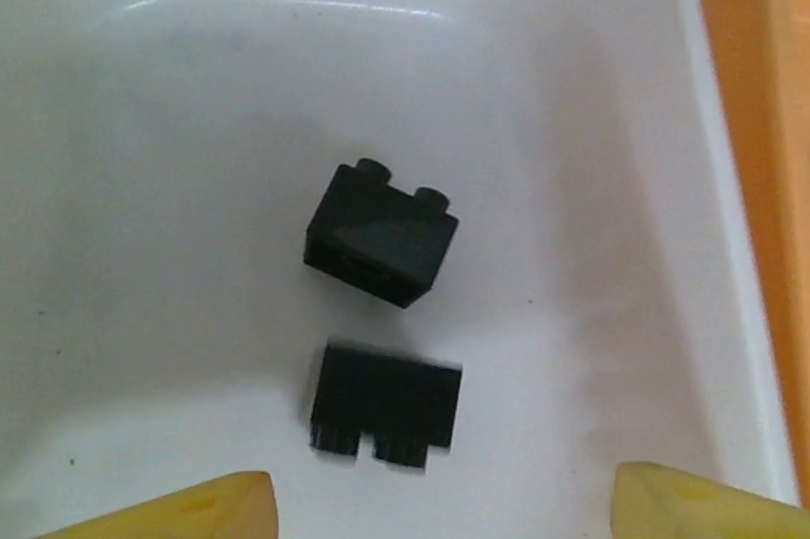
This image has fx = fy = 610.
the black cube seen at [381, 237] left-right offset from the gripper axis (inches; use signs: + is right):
-0.5
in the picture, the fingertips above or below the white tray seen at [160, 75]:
below
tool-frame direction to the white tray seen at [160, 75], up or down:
up
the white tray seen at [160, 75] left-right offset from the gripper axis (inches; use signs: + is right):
-3.0
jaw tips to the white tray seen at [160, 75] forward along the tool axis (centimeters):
10.1
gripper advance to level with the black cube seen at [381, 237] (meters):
0.059
